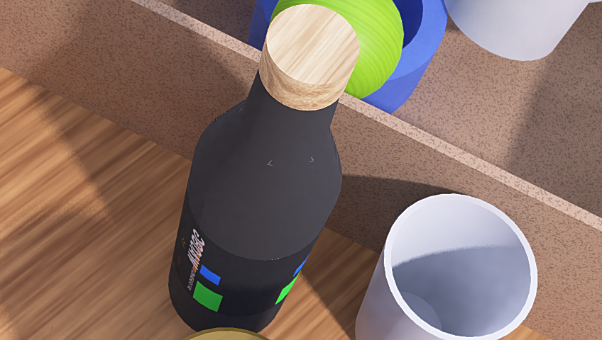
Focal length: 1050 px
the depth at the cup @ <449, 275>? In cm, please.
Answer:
52.0 cm
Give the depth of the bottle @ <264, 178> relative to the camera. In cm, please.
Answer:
38.0 cm
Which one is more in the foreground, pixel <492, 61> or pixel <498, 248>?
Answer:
pixel <498, 248>
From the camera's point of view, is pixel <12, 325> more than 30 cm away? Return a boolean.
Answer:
true
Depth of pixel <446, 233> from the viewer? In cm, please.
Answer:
49.4 cm
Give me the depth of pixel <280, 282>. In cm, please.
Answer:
45.8 cm
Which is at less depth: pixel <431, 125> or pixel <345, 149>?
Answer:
pixel <345, 149>
